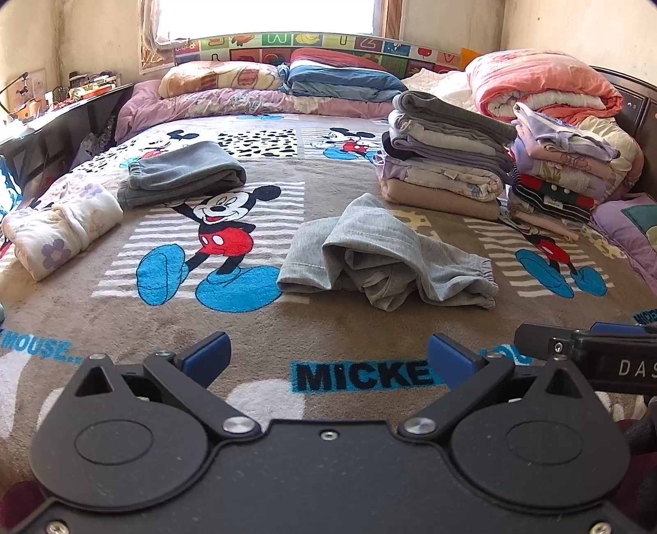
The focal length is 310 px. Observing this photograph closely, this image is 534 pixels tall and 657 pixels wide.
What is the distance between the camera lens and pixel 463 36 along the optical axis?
1403mm

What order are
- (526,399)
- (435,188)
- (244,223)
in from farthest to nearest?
1. (435,188)
2. (244,223)
3. (526,399)

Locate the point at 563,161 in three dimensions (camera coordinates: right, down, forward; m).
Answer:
(0.452, -0.199, 0.437)

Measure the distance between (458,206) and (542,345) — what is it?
472 millimetres

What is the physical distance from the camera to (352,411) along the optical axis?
25.2 centimetres

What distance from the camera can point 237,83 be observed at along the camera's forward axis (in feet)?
3.883

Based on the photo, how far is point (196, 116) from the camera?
1.139 meters

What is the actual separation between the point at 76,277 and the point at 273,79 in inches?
48.36

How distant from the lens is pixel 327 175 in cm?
64.3

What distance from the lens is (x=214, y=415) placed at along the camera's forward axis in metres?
0.062

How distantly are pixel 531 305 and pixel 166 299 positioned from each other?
48.8 cm

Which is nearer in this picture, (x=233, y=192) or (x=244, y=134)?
(x=233, y=192)

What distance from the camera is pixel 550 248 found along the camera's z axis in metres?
0.496

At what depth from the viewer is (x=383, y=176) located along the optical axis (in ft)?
1.829

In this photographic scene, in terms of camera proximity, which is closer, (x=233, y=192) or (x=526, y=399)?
(x=526, y=399)

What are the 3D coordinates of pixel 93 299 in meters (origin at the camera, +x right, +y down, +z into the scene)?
(-0.316, 0.047, 0.317)

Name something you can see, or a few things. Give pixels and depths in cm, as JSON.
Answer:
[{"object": "Mickey Mouse blanket", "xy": [230, 324], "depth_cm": 31.7}, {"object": "folded dark grey garment", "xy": [180, 172], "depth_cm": 54.6}]

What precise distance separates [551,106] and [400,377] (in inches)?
40.63
